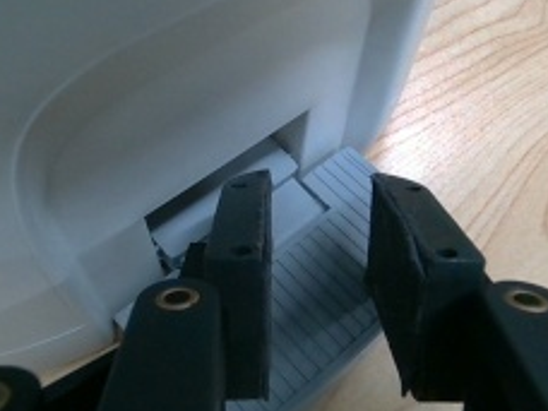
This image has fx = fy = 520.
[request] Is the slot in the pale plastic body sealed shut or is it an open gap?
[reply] It is an open gap, with part of the grey piece showing inside it.
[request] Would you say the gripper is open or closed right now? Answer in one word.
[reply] Open
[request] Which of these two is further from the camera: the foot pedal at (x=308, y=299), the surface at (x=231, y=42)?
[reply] My answer is the foot pedal at (x=308, y=299).
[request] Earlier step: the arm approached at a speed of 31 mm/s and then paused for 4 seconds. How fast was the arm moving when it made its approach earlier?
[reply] The arm approached at 31 mm/s.
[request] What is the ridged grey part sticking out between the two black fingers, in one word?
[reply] Pedal
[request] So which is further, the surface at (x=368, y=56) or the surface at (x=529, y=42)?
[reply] My answer is the surface at (x=529, y=42).
